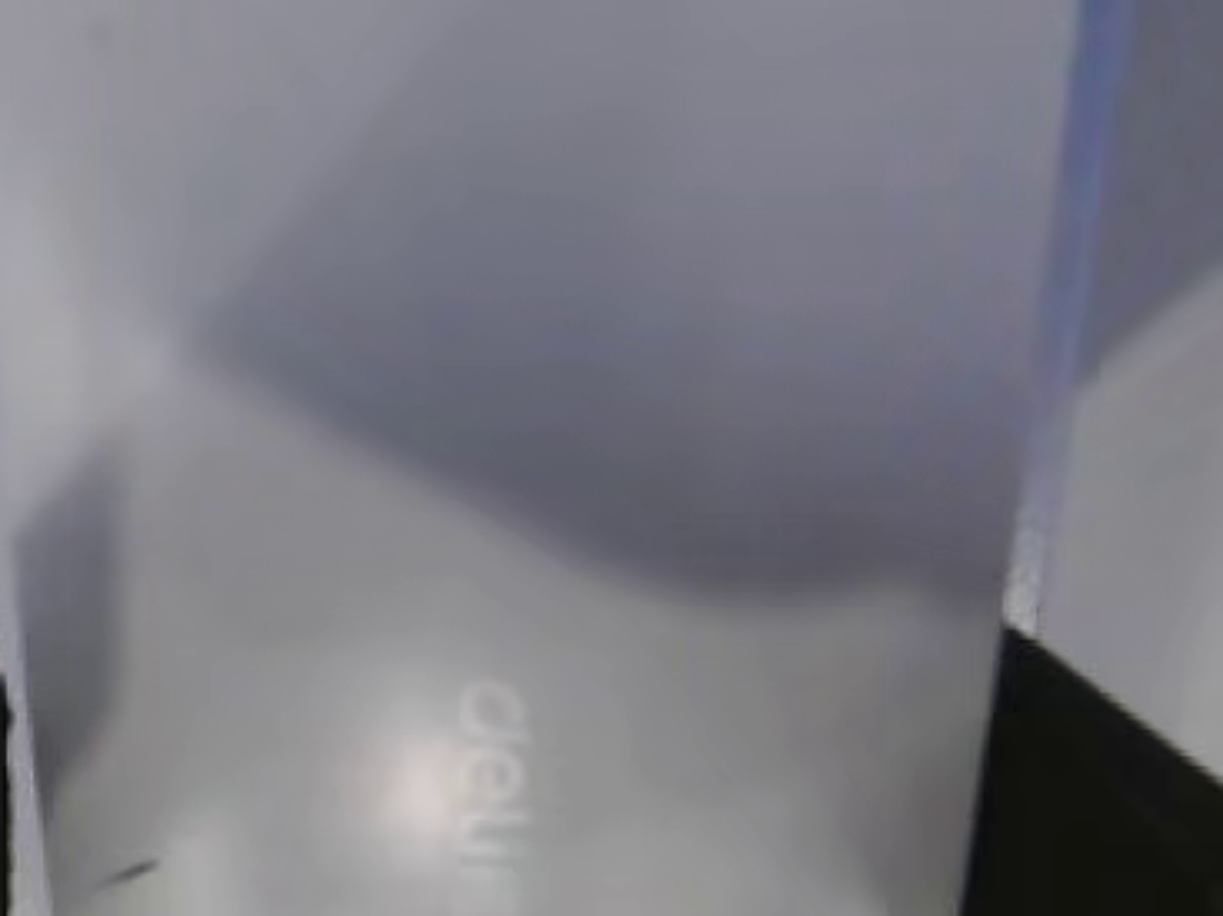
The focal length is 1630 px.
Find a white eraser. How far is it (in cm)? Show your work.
Location: (511, 477)
Edge pixels: (11, 464), (1021, 464)
Size in pixels = 1021 - 11 = 1010 px
True size ~ 6.0 cm
Depth = focal length * true size / size in pixels = 1630 * 6.0 / 1010 = 9.7 cm
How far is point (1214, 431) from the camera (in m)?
0.14
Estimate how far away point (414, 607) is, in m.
0.10
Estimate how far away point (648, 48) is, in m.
0.09
